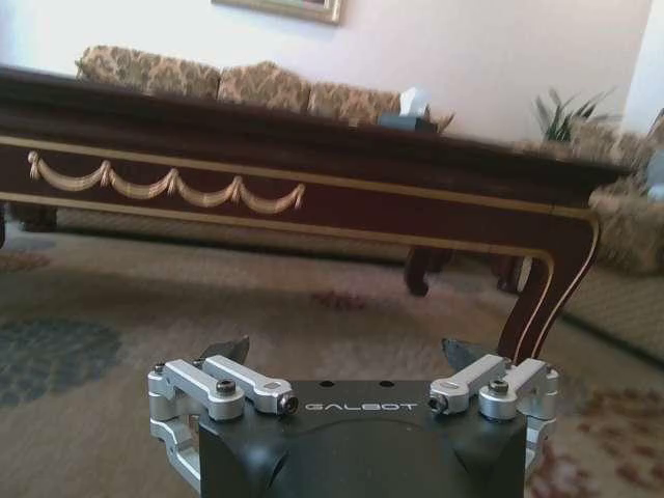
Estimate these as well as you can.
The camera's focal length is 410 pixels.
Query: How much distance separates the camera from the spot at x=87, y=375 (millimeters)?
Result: 740 millimeters
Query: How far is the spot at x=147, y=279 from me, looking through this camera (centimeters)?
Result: 133.8 centimeters
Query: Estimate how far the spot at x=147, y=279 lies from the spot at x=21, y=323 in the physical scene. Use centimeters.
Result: 44.7 centimeters
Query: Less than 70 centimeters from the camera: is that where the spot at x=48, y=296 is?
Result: no
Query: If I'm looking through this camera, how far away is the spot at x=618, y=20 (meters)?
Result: 2.806 meters
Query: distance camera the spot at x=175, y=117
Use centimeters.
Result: 65.5 centimeters
